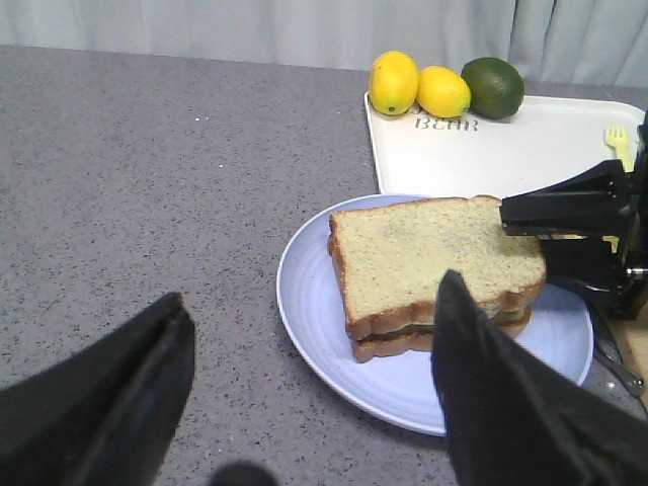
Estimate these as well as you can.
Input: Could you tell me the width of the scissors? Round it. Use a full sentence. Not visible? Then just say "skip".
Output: skip
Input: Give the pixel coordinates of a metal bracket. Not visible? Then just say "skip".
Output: skip
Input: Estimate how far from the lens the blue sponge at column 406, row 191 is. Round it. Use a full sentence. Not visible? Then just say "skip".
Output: skip
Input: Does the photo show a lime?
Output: Yes.
